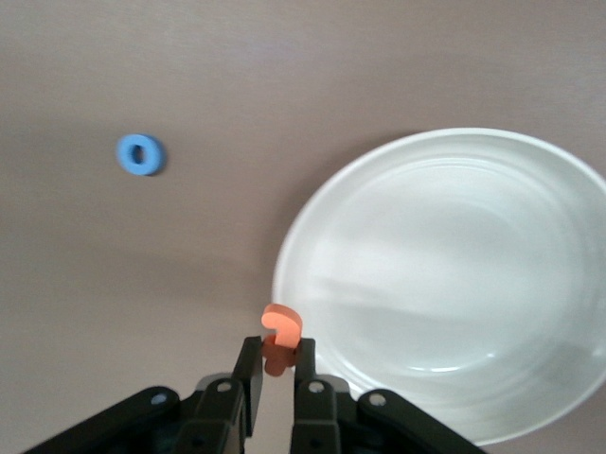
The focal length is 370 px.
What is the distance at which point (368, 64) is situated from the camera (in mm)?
199

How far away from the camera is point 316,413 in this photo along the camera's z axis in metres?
0.104

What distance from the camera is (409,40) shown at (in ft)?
0.633

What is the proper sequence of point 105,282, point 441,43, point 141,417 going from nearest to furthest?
point 141,417 → point 441,43 → point 105,282

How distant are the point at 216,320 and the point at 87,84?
0.555 ft

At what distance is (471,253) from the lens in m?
0.217

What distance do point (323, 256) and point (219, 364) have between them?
11.7 centimetres

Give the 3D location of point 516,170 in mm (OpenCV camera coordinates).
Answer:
(112, -31, 194)

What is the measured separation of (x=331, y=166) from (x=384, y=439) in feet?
0.491

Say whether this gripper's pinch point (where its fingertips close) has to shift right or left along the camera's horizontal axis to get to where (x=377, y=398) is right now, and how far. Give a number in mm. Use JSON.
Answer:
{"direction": "right", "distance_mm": 32}

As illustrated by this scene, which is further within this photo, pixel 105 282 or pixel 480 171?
pixel 105 282

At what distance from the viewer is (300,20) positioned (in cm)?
19.6

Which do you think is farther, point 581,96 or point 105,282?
point 105,282

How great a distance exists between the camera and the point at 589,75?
189mm

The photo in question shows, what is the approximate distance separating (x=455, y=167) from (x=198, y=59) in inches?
6.18

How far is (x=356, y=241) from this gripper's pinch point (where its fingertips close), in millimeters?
88

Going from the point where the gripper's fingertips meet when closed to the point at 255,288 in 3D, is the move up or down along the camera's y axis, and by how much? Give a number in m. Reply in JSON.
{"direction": "up", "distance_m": 0.020}

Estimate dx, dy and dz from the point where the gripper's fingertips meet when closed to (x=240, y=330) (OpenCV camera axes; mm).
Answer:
(-34, 11, 91)

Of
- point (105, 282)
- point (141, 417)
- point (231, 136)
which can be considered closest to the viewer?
point (141, 417)

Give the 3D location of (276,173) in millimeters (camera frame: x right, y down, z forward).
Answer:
(-18, -33, 221)

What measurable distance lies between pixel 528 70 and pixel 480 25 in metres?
0.035

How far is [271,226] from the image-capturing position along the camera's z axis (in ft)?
0.756

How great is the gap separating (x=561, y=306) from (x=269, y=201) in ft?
0.613

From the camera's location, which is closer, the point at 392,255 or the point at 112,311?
the point at 392,255

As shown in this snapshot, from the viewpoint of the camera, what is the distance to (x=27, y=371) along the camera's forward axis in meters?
0.286

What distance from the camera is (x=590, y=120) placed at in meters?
0.195

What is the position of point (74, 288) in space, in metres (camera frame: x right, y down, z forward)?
(-0.165, 0.043, 0.259)
